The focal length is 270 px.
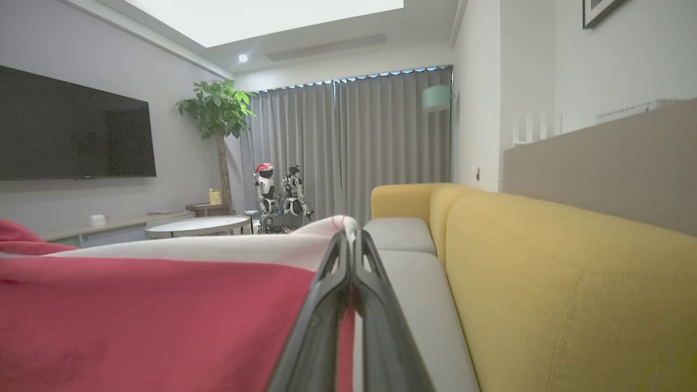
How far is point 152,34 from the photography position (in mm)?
2671

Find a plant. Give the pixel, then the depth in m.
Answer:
[218, 115], 3.175 m

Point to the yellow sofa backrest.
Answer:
(544,283)

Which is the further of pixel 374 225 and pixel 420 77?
pixel 420 77

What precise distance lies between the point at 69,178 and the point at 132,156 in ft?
1.844

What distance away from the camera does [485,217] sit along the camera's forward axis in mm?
763

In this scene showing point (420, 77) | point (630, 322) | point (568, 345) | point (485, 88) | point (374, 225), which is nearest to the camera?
point (630, 322)

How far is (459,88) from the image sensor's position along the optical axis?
2.836m

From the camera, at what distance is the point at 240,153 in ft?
13.144

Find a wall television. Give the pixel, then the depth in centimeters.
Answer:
(71, 130), 192.2 centimeters

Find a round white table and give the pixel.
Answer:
(196,226)

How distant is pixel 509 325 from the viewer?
1.473ft

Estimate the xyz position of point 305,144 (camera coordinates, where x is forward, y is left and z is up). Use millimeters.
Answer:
(3836, 623, 1057)

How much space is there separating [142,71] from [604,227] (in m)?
3.603

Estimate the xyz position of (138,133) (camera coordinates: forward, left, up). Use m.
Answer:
(2.455, 1.968, 0.794)

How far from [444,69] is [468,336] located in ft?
11.377

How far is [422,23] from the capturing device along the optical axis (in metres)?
2.865

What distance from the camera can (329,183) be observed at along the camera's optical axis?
3822 millimetres

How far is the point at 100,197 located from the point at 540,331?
2.995 m

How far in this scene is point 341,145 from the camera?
12.191 feet

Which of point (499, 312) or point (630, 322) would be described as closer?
point (630, 322)
